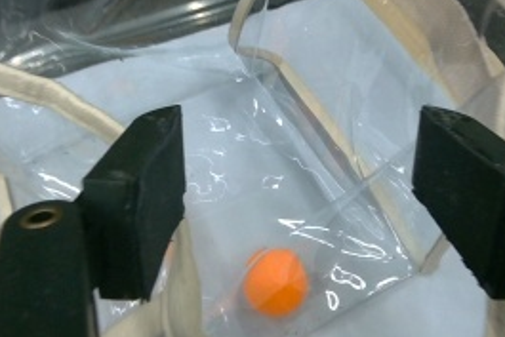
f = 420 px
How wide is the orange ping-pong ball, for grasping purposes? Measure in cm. 3.8 cm
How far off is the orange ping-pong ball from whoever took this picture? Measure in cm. 24.3 cm
